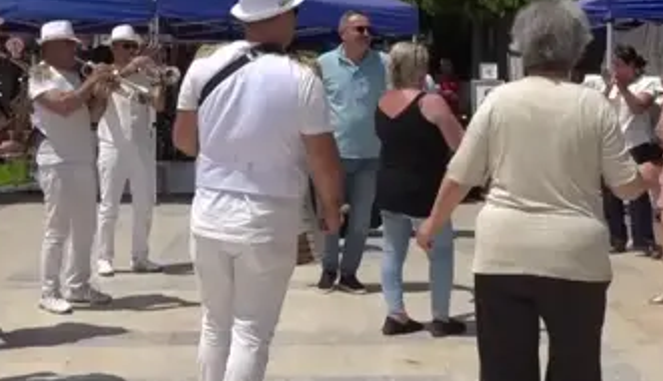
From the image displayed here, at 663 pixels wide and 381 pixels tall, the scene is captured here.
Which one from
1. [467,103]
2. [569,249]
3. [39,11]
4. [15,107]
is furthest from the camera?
[467,103]

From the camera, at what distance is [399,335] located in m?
7.98

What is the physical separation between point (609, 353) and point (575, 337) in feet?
9.00

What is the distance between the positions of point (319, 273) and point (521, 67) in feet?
18.4

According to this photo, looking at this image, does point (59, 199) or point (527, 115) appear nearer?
point (527, 115)

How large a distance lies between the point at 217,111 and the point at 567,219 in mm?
1380

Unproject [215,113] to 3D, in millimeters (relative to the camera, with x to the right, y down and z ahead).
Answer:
(-438, -291, 5177)

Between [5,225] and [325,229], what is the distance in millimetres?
8779

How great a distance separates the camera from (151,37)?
15.0 meters

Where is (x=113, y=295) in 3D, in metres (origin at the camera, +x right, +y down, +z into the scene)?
(-1.49, 0.72, 9.37)

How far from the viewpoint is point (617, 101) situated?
34.9ft

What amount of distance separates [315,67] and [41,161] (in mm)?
3274

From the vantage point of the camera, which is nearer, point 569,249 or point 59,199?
point 569,249

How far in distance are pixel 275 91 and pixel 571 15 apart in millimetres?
1126

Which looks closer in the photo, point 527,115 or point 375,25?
point 527,115

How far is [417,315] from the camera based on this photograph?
28.4 ft

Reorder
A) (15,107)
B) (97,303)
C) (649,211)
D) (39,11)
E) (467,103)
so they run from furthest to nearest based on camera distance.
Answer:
(467,103) → (39,11) → (649,211) → (97,303) → (15,107)

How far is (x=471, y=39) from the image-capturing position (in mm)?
33502

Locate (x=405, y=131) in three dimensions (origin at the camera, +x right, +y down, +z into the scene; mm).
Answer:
(417, -333, 7710)

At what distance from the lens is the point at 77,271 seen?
28.9 feet

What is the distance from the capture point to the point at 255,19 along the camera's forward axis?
5198 millimetres

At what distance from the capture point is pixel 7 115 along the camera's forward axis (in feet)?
21.5

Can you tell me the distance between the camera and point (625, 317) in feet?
28.1
